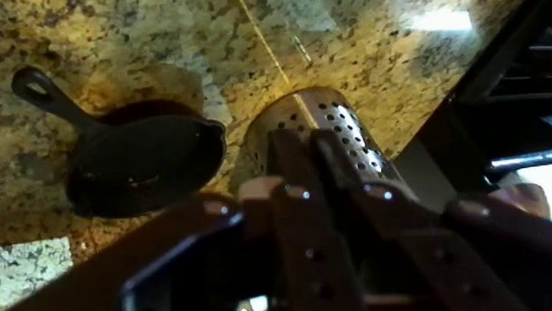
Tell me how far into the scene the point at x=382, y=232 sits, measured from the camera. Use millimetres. 120 millimetres.
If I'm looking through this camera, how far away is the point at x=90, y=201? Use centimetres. 53.7 centimetres.
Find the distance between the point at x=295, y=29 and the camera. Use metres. 0.506 metres.
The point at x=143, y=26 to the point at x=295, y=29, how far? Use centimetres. 14.0 centimetres.
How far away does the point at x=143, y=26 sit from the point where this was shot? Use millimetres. 429 millimetres.
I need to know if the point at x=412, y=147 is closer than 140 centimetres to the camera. Yes.
